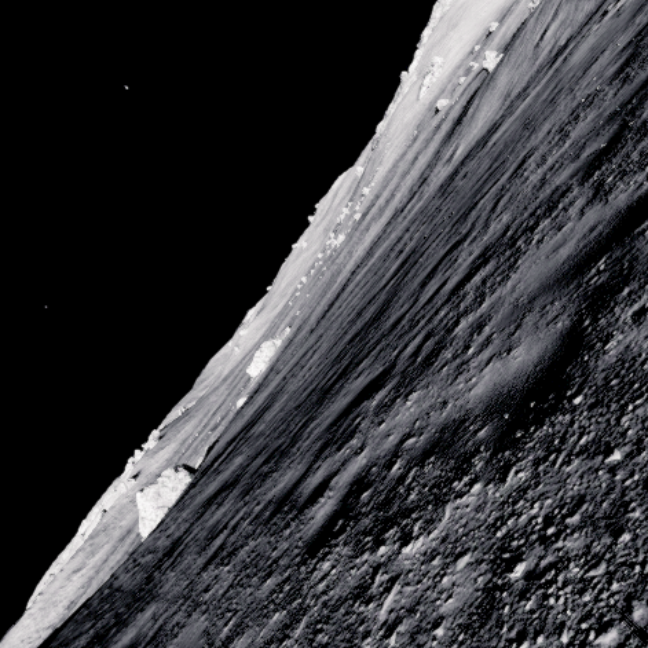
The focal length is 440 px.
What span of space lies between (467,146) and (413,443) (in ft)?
94.9

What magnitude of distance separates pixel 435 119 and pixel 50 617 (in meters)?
110

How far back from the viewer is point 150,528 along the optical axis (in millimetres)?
32388

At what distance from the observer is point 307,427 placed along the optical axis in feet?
27.4

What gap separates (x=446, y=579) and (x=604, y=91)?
876cm

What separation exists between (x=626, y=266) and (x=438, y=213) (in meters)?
13.9

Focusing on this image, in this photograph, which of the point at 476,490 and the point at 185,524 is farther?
the point at 185,524

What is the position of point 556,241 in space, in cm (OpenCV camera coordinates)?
(230, -80, 441)

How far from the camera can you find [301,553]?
3901 mm

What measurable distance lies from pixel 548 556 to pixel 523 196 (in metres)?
6.68

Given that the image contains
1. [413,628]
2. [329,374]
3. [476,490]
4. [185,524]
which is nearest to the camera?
[413,628]

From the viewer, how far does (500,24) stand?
254 feet

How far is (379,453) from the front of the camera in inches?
164

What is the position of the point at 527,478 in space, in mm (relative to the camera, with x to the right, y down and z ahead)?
(1019, 776, 2182)

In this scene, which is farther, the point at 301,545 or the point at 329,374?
the point at 329,374

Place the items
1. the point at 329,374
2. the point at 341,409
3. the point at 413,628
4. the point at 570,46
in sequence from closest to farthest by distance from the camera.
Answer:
the point at 413,628 < the point at 341,409 < the point at 329,374 < the point at 570,46

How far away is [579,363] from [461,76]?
305 feet

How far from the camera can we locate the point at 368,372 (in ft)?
24.1

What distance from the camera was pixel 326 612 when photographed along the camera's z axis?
9.19 feet

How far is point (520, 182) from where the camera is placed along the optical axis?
26.4 ft

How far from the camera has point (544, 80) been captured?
1746 cm

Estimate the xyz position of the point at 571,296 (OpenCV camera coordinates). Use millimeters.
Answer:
(1819, -194, 3266)

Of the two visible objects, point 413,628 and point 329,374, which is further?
point 329,374
